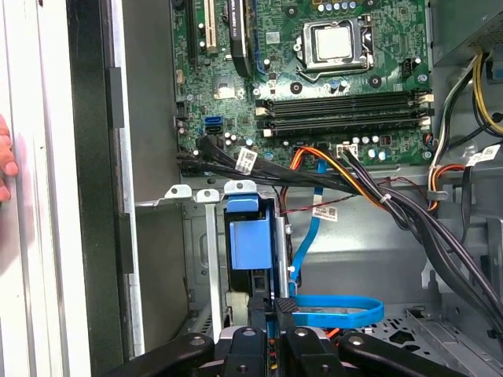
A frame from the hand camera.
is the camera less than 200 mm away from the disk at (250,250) Yep
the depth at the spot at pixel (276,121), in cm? Around 29.7 cm
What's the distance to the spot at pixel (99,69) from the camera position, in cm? Around 15.7 cm
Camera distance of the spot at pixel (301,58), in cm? Around 30.1 cm
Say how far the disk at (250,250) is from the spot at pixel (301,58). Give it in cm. Around 21.4 cm
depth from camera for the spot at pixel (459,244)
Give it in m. Around 0.214 m
